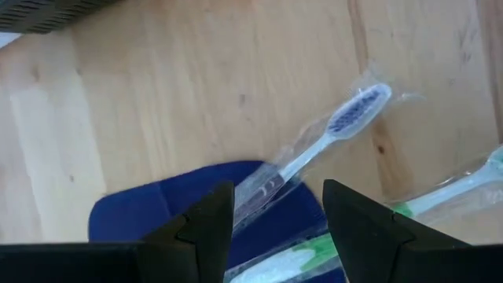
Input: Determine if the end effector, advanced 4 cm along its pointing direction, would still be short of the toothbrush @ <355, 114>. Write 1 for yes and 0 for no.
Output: 0
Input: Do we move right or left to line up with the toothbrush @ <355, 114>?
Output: right
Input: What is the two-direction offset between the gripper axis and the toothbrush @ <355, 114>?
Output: 3.9 cm right / 2.7 cm up
